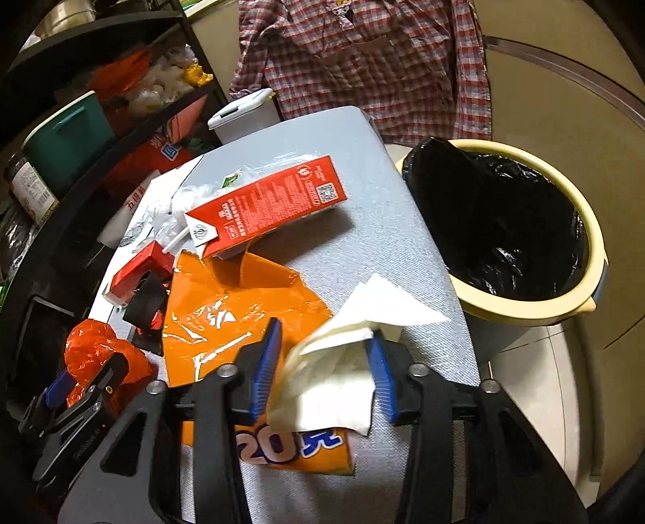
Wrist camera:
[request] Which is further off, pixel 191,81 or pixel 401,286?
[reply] Pixel 191,81.
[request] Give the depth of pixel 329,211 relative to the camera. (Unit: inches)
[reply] 9 in.
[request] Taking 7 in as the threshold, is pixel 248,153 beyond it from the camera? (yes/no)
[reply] Yes.
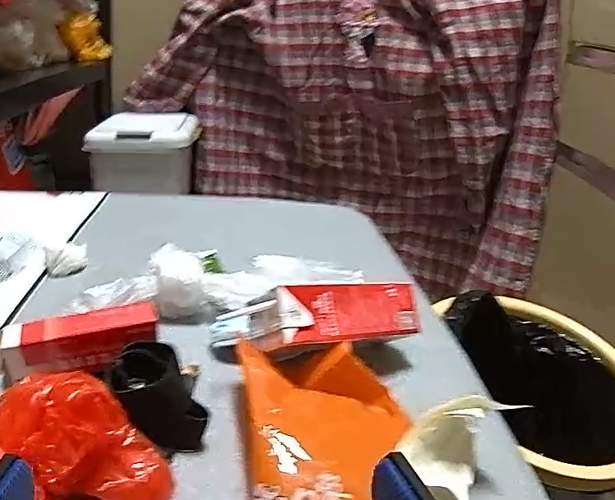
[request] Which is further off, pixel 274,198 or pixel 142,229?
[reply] Pixel 274,198.
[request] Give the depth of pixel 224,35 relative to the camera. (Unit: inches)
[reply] 39 in.
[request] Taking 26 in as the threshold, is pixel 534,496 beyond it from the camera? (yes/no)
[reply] No.
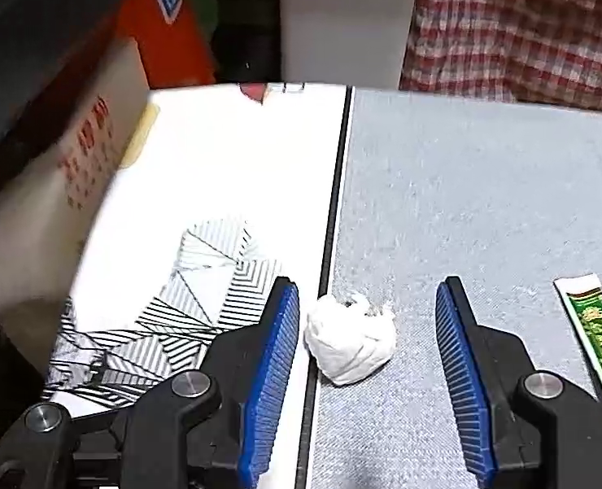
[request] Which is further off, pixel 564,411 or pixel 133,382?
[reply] Pixel 133,382.
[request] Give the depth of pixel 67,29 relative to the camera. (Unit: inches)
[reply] 7 in.
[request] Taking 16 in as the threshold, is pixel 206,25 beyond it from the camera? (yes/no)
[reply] Yes.
